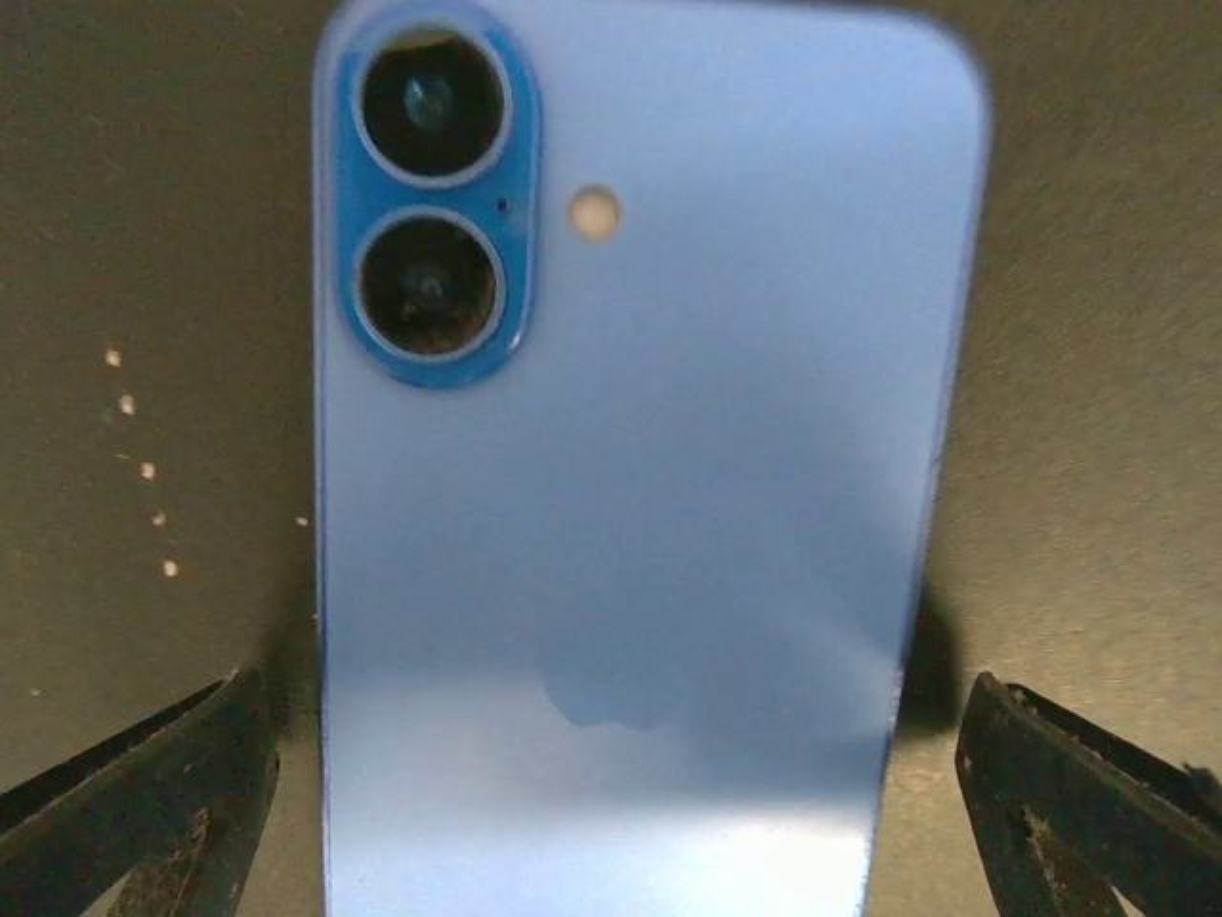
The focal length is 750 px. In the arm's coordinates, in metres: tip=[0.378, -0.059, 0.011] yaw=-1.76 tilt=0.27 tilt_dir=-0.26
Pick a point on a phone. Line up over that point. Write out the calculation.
Phone: pixel (642, 272)
Where the gripper would land: (617, 717)
Offset right in the picture ~ 0.003 m
Offset up in the picture ~ 0.055 m
Picture right, in the arm's axes = (cos(yaw), sin(yaw)) = (cos(-1.76), sin(-1.76)) = (-0.188, -0.982)
Picture up, in the arm's axes = (-sin(yaw), cos(yaw)) = (0.982, -0.188)
Move = offset right * picture right + offset up * picture up = 0.003 * (-0.188, -0.982) + 0.055 * (0.982, -0.188) = (0.053, -0.013) m
New position = tip + move = (0.378, -0.059) + (0.053, -0.013) = (0.431, -0.072) m
Length of the move = sqrt(0.053**2 + (-0.013)**2) = 0.055 m
Lined up to begin with (within 0.02 m)? 0.055 >= 0.02, so no
